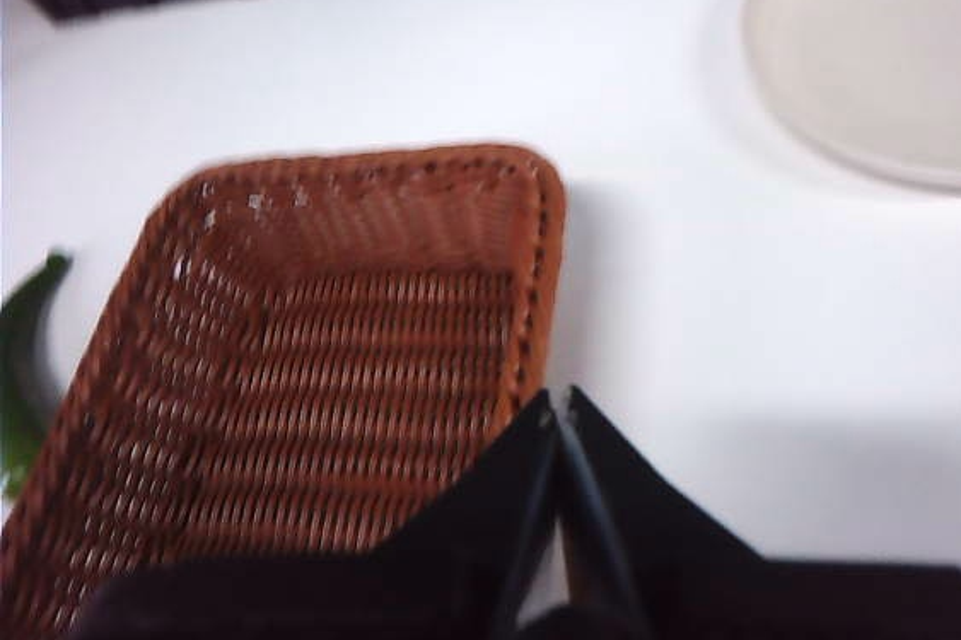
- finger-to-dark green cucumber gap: 36.7 cm
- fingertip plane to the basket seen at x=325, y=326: 21.6 cm
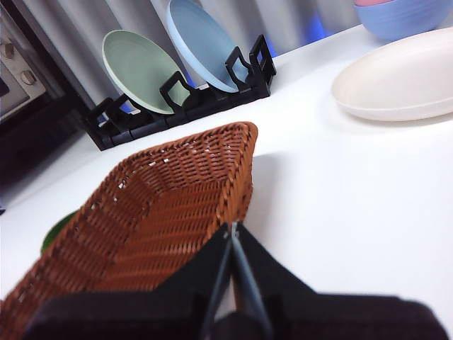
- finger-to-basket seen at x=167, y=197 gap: 27.7 cm
